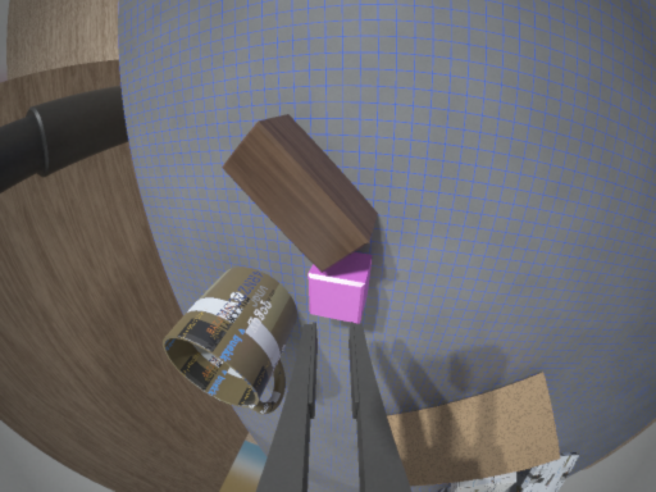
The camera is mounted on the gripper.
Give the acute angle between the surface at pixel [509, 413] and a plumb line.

Approx. 14°.

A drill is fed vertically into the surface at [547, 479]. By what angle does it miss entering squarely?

Approx. 41°.

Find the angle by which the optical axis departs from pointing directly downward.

Approx. 35°.

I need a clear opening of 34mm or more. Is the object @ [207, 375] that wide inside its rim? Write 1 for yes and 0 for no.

1

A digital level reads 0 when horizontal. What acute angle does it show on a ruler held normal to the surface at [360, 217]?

Approx. 0°.

